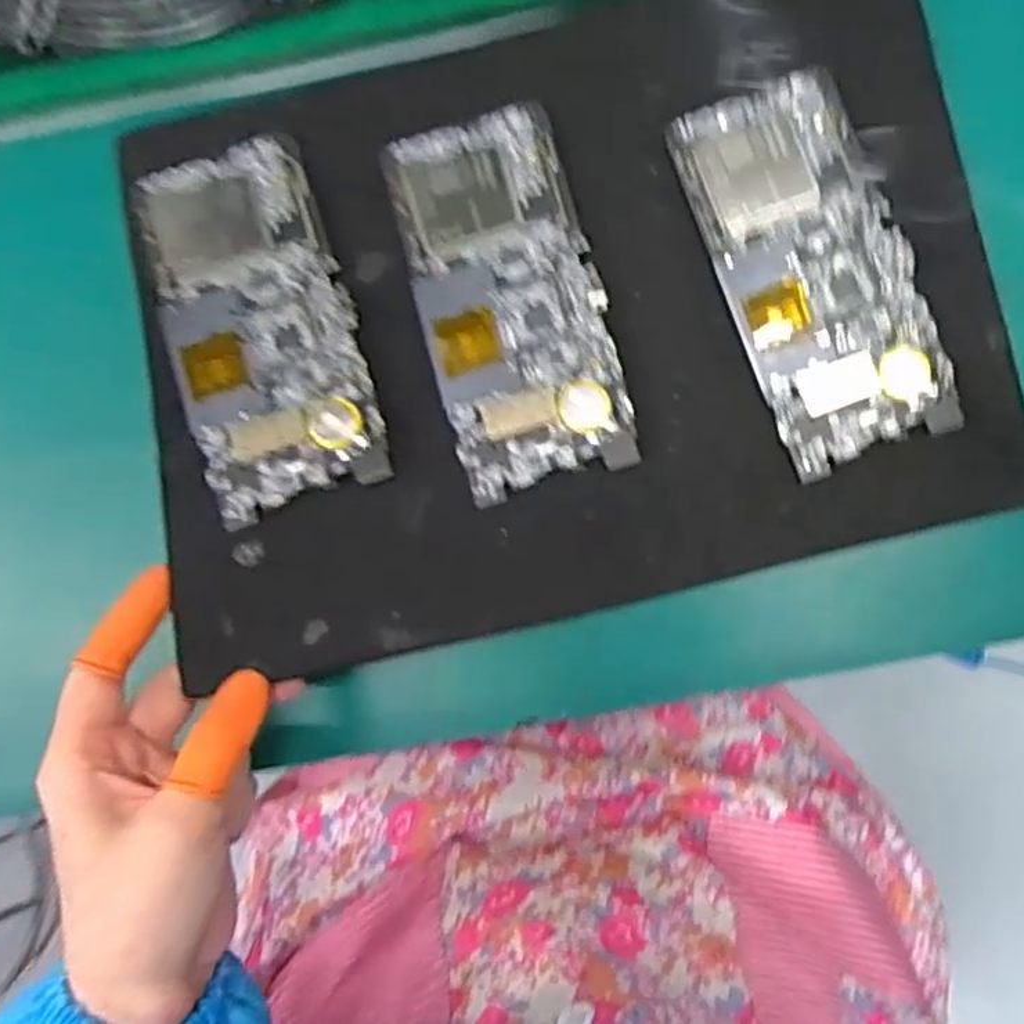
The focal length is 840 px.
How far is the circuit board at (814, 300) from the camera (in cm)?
34.4
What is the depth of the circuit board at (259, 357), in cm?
34.0
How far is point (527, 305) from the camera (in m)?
0.34
